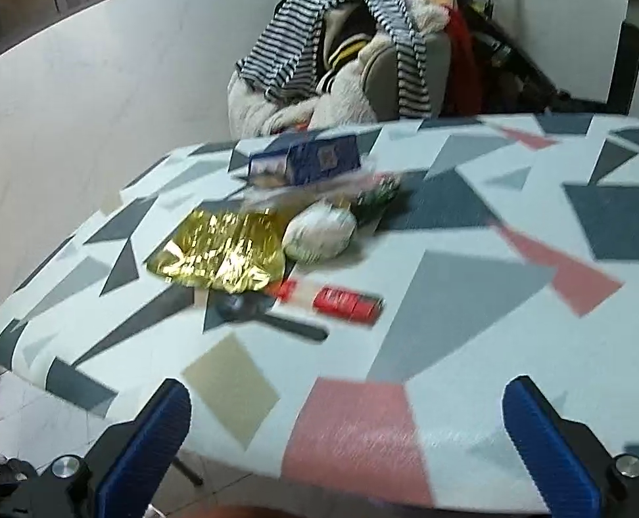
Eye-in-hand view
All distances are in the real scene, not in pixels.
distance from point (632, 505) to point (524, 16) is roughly 60.7 inches
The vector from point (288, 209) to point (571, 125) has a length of 17.2 inches.
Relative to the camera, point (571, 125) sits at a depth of 19.2 inches.
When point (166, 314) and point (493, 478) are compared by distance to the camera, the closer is point (493, 478).
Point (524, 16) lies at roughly 43.5 inches from the camera.
